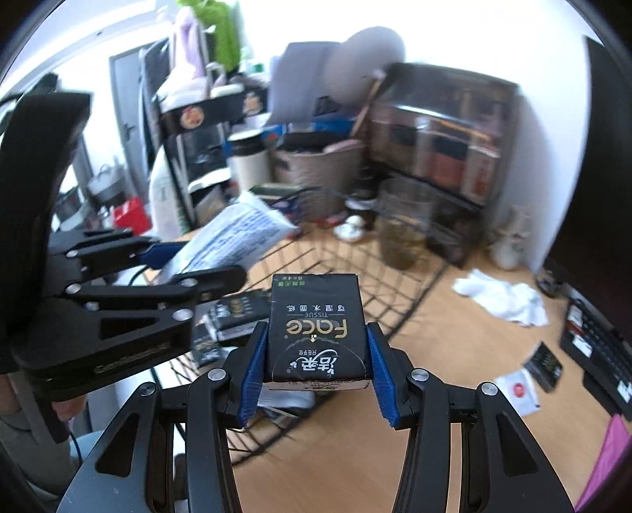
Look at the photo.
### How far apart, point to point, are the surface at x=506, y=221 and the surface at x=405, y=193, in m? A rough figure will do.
0.23 meters.

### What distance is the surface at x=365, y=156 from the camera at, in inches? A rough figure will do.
17 inches.

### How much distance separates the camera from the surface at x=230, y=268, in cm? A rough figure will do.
14 centimeters.

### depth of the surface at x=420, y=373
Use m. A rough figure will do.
0.07 meters.

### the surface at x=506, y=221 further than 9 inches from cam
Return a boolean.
True

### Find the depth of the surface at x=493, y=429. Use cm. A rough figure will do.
4 centimeters.

